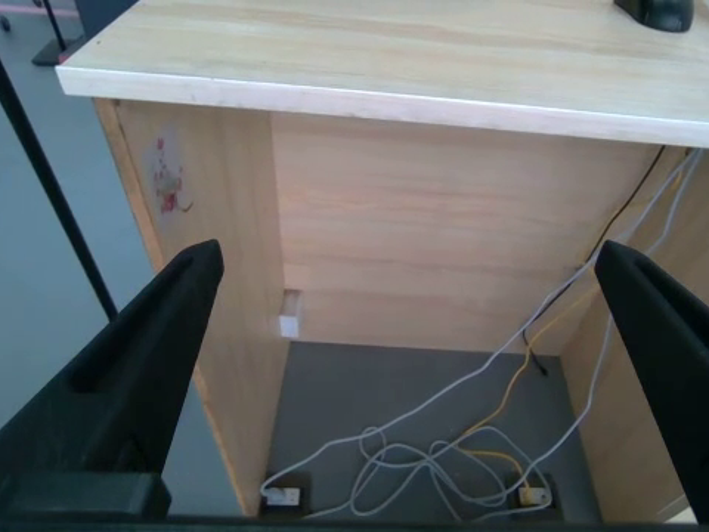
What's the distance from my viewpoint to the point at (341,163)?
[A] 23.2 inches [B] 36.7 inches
B
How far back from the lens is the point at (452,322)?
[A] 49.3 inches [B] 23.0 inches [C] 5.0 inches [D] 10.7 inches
A
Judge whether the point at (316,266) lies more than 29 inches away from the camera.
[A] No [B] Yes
B
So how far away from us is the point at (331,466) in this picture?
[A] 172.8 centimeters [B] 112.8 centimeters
B
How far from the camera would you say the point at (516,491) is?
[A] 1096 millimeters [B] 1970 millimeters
A
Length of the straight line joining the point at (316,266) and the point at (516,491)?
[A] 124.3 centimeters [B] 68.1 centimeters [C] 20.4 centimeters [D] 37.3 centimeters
B
